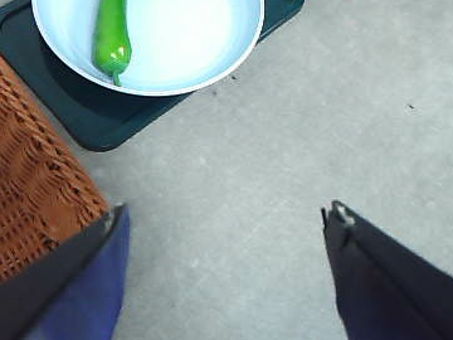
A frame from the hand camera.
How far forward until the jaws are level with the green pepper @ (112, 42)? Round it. roughly 33 centimetres
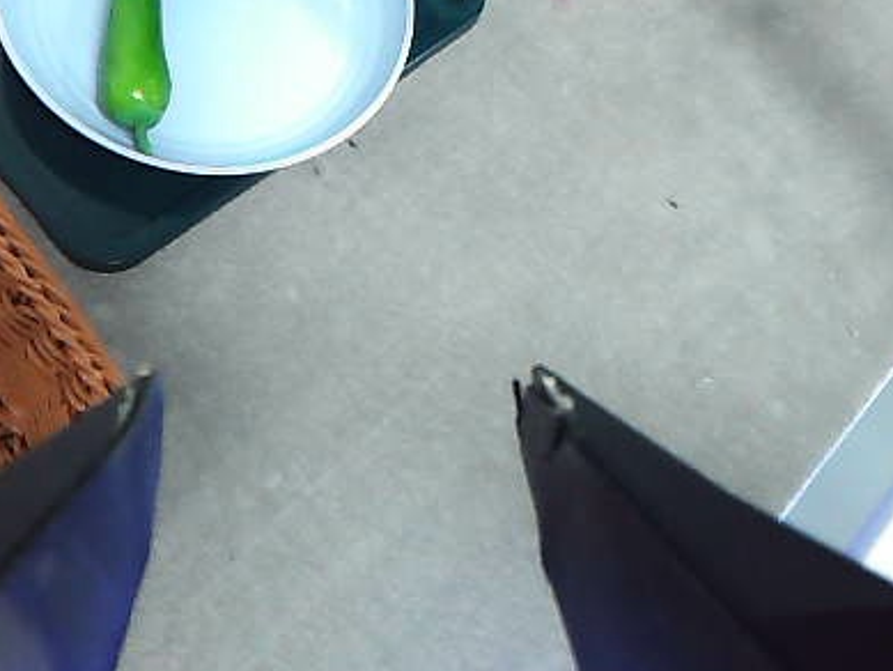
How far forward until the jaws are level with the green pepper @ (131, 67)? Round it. roughly 33 centimetres
